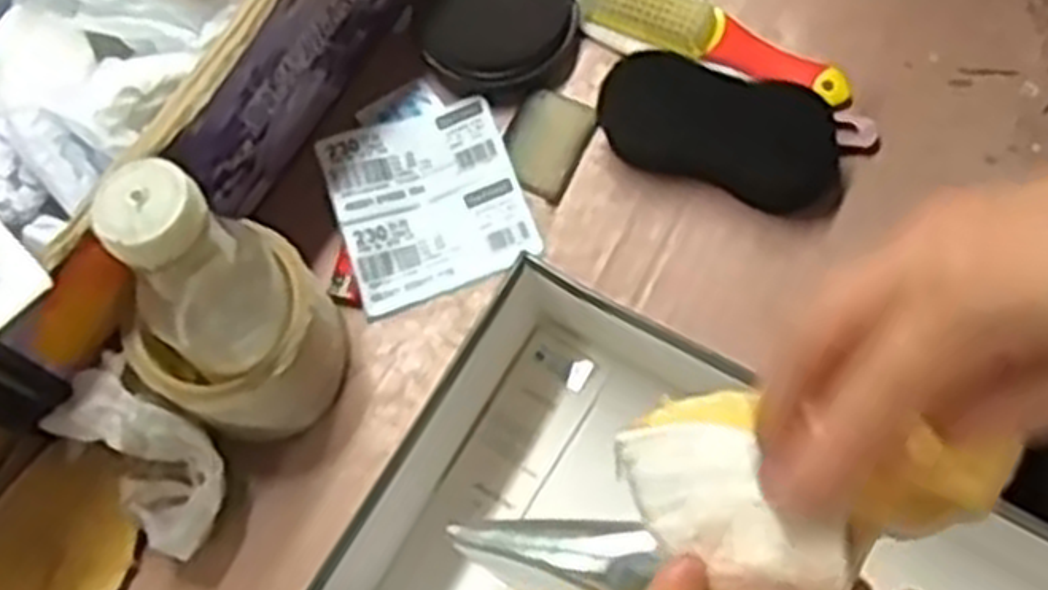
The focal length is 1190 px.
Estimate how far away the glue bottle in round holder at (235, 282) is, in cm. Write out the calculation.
Edge pixels: (89, 215), (342, 386)
True size ≈ 13.8 cm
Size in the image = √((342 − 89)² + (386 − 215)²) = 305 px
Depth = focal length × true size ÷ size in the image = 1190 × 13.8 ÷ 305 = 53.8 cm
